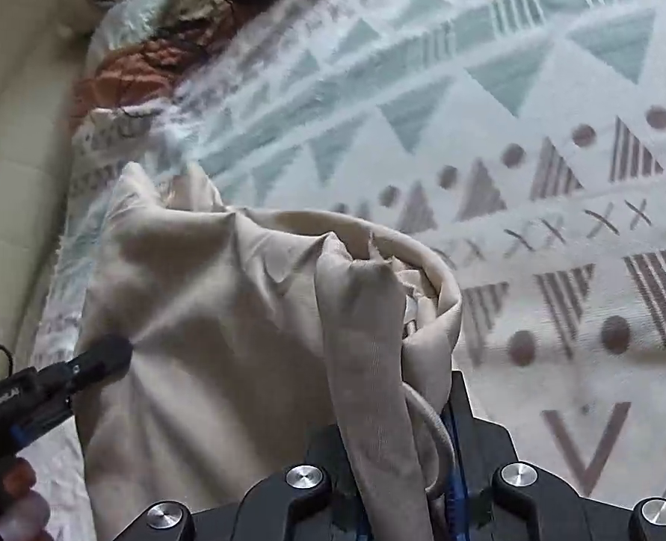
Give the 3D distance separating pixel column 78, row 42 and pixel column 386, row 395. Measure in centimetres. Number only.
159.8
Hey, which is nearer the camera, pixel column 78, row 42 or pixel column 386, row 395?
pixel column 386, row 395
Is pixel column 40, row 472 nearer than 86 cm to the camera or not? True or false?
True.
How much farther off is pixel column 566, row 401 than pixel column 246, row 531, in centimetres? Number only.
10.2
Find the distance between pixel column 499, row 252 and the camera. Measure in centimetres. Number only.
23.1
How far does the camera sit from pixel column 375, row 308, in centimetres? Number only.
10.7
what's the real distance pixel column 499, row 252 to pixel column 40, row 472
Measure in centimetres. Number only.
76.6
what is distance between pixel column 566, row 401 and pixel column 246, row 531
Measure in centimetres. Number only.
15.4
